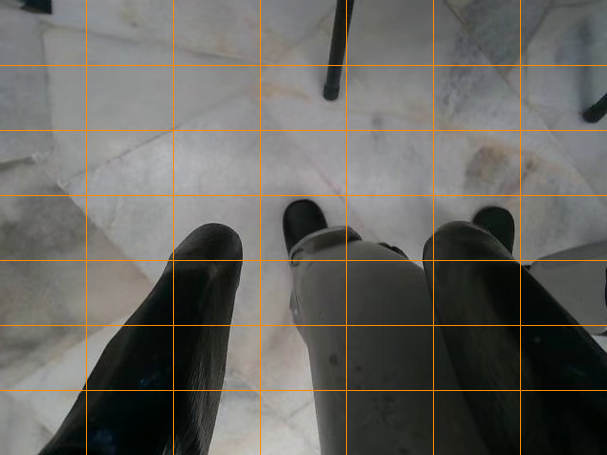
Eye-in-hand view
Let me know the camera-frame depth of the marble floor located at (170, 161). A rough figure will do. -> 58 centimeters
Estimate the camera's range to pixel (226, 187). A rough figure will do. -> 58 centimeters
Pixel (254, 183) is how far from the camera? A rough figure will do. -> 59 centimeters
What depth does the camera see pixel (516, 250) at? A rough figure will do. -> 61 centimeters
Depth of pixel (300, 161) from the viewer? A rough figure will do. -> 59 centimeters
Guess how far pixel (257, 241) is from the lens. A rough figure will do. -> 59 centimeters
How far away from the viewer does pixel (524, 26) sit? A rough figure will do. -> 57 centimeters
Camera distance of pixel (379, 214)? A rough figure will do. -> 60 centimeters
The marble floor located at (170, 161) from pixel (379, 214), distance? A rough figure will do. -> 33 centimeters
